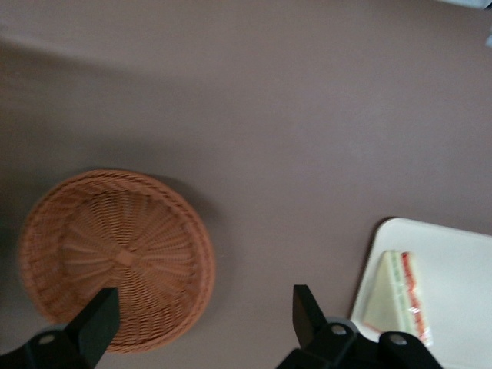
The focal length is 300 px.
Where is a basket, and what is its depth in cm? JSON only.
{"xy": [110, 228], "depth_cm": 47.3}
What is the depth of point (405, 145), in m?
0.47
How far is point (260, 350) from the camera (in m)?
0.53
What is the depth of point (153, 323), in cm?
48.5
